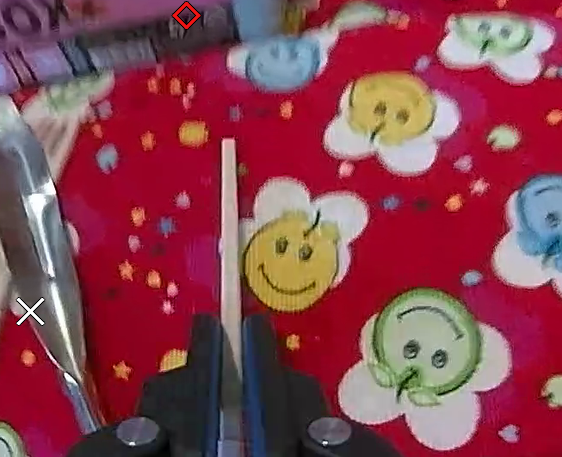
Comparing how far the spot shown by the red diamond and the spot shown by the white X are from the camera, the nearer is the spot shown by the white X.
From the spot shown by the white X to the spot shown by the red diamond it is 116mm.
